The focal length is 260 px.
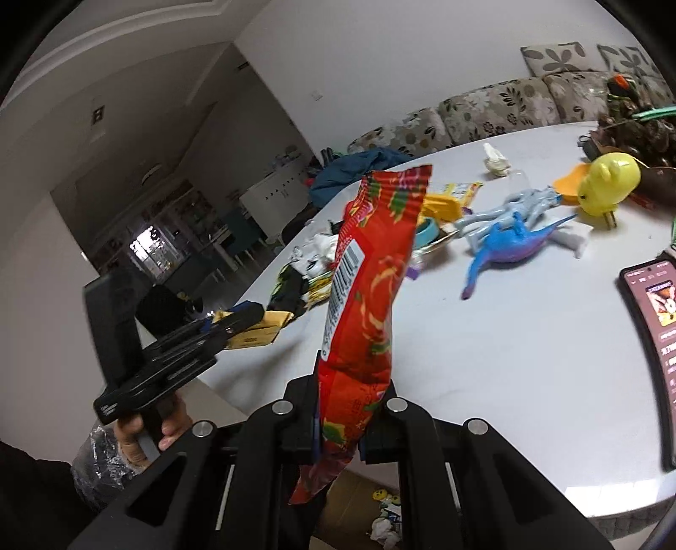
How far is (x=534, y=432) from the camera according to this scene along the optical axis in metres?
0.106

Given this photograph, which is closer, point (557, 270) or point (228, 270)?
point (557, 270)

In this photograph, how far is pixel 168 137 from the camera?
2824 mm

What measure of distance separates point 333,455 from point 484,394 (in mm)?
123

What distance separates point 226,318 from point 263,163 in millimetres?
3929

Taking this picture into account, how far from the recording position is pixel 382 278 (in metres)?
0.065

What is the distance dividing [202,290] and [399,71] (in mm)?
4224

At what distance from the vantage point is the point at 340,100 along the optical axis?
160.5 cm

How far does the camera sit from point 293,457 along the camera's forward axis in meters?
0.063

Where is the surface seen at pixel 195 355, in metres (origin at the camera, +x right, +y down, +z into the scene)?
(-0.108, 0.046, 0.172)

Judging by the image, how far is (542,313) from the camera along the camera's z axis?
0.522 ft

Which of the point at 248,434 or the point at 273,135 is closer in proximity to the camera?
the point at 248,434

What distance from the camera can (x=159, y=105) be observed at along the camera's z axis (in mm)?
1899

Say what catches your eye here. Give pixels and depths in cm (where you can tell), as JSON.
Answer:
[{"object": "red snack bag", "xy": [372, 296], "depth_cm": 6.6}, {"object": "phone", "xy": [653, 334]}]

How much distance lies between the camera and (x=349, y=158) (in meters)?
1.562

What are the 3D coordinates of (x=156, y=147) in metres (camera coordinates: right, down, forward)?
(-2.786, -2.210, 2.789)

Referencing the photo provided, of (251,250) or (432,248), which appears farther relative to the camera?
(251,250)

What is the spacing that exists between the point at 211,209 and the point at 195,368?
5.403m
